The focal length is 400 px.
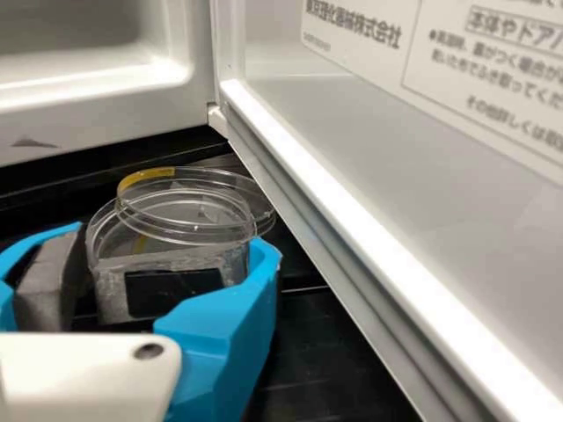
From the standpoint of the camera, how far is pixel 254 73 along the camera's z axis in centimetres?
20.1

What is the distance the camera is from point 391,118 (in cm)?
10.5

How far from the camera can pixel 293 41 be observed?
153 millimetres

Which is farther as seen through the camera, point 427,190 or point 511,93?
point 427,190

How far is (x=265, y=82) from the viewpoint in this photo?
19.0 centimetres

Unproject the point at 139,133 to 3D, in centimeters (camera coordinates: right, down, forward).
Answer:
(-9.7, -5.2, 27.3)

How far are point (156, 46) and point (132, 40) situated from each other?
0.048m

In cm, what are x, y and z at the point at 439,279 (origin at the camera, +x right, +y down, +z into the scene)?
(3.9, 1.7, 9.8)

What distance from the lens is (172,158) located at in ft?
0.932

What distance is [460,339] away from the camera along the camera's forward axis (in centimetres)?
8.6

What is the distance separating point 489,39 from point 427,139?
26 mm

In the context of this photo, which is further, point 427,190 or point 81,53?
point 81,53

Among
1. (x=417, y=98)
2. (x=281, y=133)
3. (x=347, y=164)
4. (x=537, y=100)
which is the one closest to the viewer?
(x=537, y=100)

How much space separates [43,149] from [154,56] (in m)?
0.117

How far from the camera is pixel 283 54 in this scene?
0.164m

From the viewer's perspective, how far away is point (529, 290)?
0.246 feet

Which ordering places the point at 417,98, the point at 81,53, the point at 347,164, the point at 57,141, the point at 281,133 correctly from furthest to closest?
the point at 81,53, the point at 57,141, the point at 281,133, the point at 347,164, the point at 417,98

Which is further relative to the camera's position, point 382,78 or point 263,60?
point 263,60

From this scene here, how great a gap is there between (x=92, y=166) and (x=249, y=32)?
14.5cm

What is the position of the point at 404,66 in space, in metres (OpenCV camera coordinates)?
(0.030, -0.034, 0.096)

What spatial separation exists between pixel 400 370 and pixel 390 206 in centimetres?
5.2

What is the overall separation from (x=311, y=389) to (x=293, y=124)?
113 mm

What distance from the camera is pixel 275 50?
0.561ft
